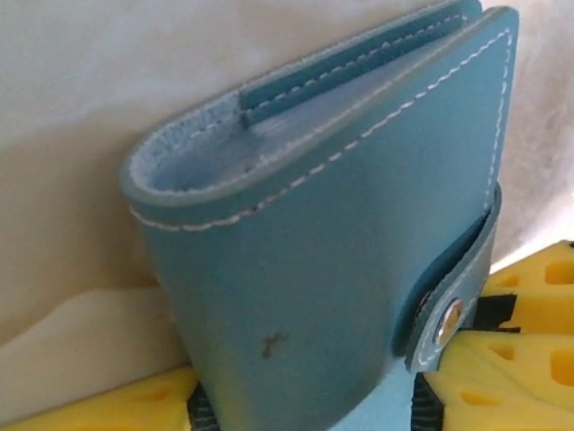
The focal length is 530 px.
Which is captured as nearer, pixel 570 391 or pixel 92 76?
pixel 92 76

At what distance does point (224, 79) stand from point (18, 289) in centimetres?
3.8

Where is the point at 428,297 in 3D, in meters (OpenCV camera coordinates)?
(0.026, 0.015, 0.096)

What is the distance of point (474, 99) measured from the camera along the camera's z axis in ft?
0.28

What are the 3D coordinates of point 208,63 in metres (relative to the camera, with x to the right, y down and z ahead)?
(-0.011, -0.021, 0.072)

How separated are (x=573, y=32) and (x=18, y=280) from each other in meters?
0.16

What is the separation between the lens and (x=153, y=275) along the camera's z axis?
79 millimetres

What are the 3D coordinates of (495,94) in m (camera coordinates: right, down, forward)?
(0.037, -0.021, 0.091)

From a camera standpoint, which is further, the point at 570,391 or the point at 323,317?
the point at 570,391

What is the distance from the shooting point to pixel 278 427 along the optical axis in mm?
80

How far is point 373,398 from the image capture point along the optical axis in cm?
9.8

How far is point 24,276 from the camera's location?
0.217 feet

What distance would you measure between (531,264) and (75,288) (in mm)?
114

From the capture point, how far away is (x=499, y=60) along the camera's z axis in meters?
0.09

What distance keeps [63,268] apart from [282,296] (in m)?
0.03

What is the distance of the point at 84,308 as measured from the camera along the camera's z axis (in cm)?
7.4

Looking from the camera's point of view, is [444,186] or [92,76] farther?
[444,186]

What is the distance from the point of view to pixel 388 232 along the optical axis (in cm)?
7.8

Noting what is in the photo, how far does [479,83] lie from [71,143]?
0.206 ft

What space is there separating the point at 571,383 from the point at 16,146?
0.11m

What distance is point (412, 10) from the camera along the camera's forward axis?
9.6 centimetres
